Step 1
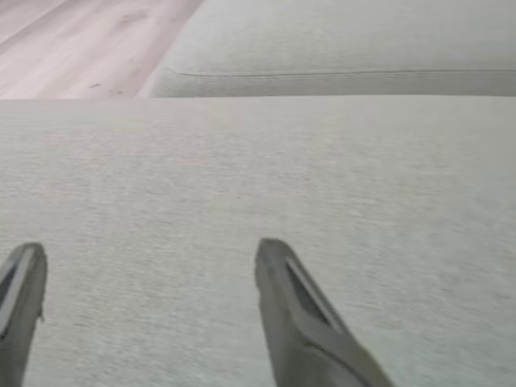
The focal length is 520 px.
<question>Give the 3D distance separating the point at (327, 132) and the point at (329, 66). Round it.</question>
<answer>The point at (329, 66) lies at a distance from the point at (327, 132) of about 10 inches.</answer>
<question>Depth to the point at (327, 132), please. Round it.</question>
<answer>The point at (327, 132) lies at roughly 14 inches from the camera.</answer>
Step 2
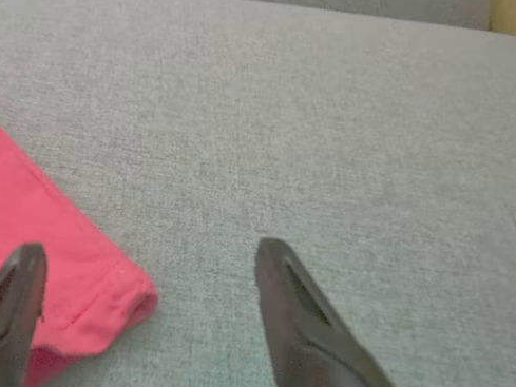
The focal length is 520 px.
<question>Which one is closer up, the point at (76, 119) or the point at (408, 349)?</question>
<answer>Of the point at (76, 119) and the point at (408, 349), the shallower in depth is the point at (408, 349).</answer>
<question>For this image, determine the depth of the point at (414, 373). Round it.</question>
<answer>The point at (414, 373) lies at roughly 6 inches from the camera.</answer>
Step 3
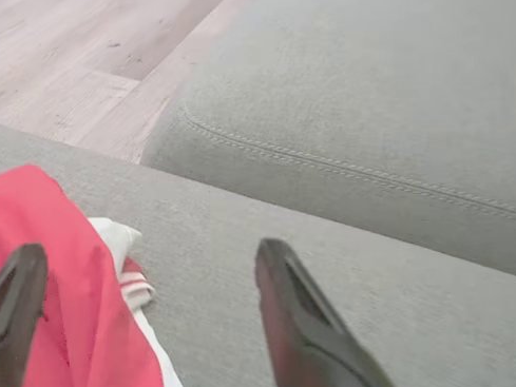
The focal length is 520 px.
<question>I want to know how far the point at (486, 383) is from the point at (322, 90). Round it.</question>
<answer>distance from the point at (486, 383) to the point at (322, 90) is roughly 13 inches</answer>
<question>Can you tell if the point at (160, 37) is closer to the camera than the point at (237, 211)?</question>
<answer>No</answer>
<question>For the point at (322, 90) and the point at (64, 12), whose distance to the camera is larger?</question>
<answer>Of the two, the point at (322, 90) and the point at (64, 12), the farther is the point at (64, 12).</answer>
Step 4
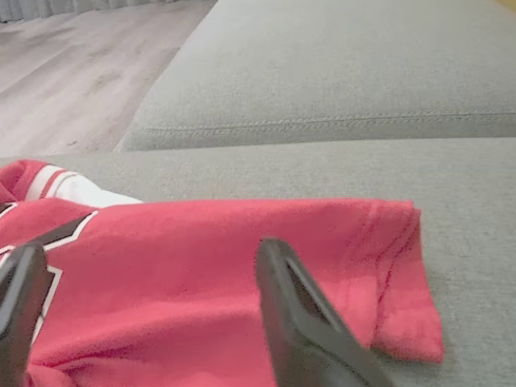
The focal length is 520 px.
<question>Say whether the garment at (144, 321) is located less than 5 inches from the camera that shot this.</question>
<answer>No</answer>
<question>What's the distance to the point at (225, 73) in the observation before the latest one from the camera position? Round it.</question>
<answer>The camera sees the point at (225, 73) in the observation before the latest one at a depth of 22 inches.</answer>
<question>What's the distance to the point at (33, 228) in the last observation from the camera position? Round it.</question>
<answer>The point at (33, 228) in the last observation has a depth from the camera of 11 inches.</answer>
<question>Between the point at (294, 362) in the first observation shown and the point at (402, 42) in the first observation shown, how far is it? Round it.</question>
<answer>From the point at (402, 42) in the first observation shown to the point at (294, 362) in the first observation shown it is 21 inches.</answer>
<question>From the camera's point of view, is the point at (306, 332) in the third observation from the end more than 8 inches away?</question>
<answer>No</answer>
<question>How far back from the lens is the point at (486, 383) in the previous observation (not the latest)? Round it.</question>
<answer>From the lens, the point at (486, 383) in the previous observation (not the latest) is about 11 inches away.</answer>
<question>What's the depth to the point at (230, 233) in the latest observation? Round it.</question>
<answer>Along the camera's viewing axis, the point at (230, 233) in the latest observation is 10 inches out.</answer>
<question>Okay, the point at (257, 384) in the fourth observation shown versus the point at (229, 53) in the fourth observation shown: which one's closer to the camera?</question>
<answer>Between the point at (229, 53) in the fourth observation shown and the point at (257, 384) in the fourth observation shown, the nearer to the camera turns out to be the point at (257, 384) in the fourth observation shown.</answer>
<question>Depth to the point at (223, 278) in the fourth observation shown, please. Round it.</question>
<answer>From the lens, the point at (223, 278) in the fourth observation shown is about 9 inches away.</answer>
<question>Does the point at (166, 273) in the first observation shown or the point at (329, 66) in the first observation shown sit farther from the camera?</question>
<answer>When the point at (166, 273) in the first observation shown and the point at (329, 66) in the first observation shown are compared by camera distance, the farther is the point at (329, 66) in the first observation shown.</answer>
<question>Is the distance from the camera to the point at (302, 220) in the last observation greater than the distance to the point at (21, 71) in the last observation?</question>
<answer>No</answer>
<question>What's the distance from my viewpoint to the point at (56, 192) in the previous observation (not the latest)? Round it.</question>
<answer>The point at (56, 192) in the previous observation (not the latest) appears at a camera distance of 9 inches.</answer>
